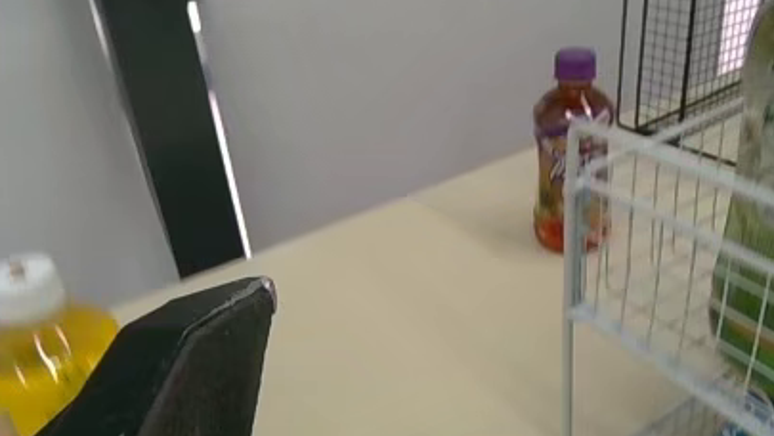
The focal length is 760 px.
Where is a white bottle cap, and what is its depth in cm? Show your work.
Pixel: (23, 289)
Endpoints: (12, 257), (34, 322)
Apparent size = √((34 − 12)² + (322 − 257)²) = 69 px
Physical size ≈ 3.1 cm
Depth = focal length × physical size / apparent size = 760 × 3.1 / 69 = 34.1 cm
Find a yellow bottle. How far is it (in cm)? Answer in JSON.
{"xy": [50, 341], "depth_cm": 32.3}
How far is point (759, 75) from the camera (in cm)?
19.4
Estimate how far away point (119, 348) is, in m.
0.074
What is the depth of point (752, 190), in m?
0.199
